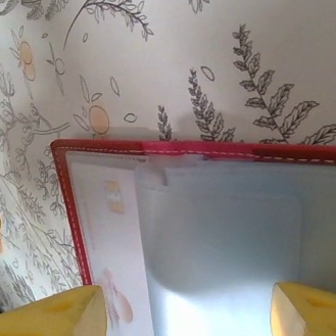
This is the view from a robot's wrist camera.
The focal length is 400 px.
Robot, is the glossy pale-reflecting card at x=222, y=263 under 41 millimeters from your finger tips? yes
